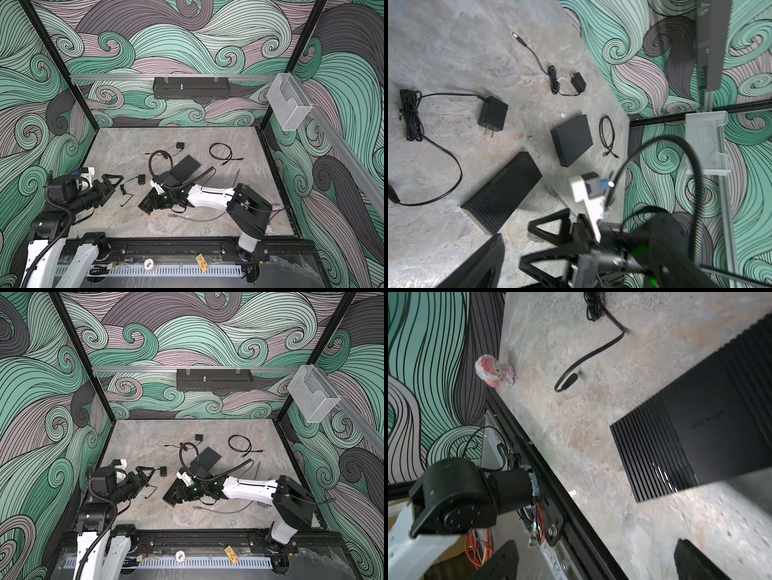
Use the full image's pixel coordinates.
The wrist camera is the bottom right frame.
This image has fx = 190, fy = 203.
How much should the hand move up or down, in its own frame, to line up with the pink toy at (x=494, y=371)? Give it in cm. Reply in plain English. Just 4.8cm up.
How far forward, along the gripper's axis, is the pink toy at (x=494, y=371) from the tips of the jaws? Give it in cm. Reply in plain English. The pink toy at (x=494, y=371) is 28.9cm ahead.
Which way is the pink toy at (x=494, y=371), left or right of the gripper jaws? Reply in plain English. left
